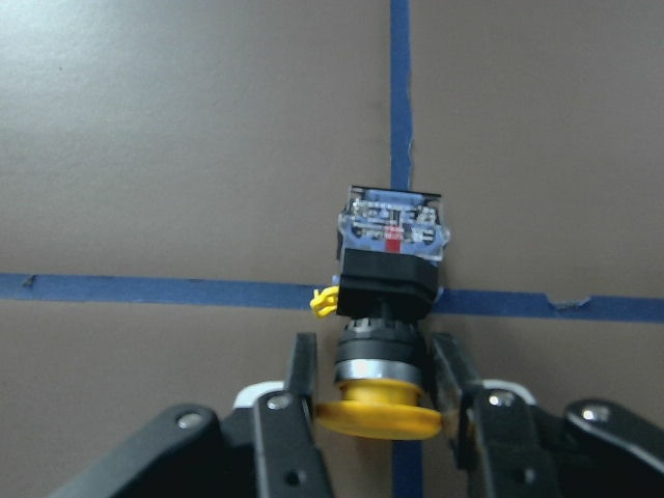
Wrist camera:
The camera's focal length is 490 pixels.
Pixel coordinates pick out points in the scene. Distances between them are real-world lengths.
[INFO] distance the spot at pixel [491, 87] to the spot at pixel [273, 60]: 102 mm
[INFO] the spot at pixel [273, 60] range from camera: 227 mm
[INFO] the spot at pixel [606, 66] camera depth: 232 mm
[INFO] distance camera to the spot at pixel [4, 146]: 203 mm
